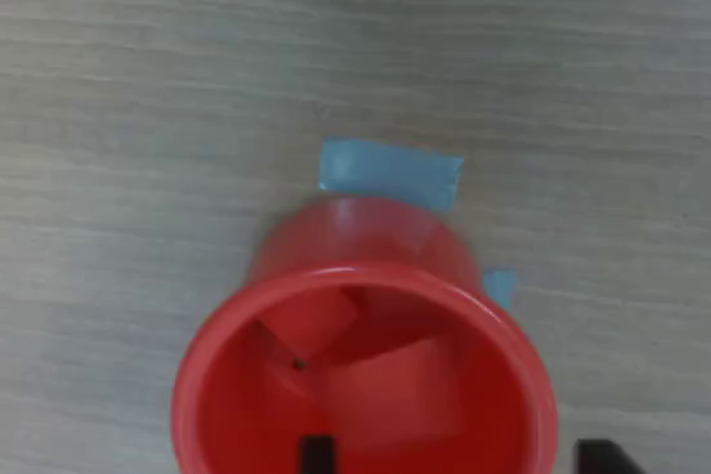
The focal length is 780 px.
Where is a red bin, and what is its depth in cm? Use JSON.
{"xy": [363, 335], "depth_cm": 26.1}
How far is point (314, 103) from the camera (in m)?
0.242
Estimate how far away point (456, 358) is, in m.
0.254
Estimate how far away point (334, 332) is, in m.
0.234
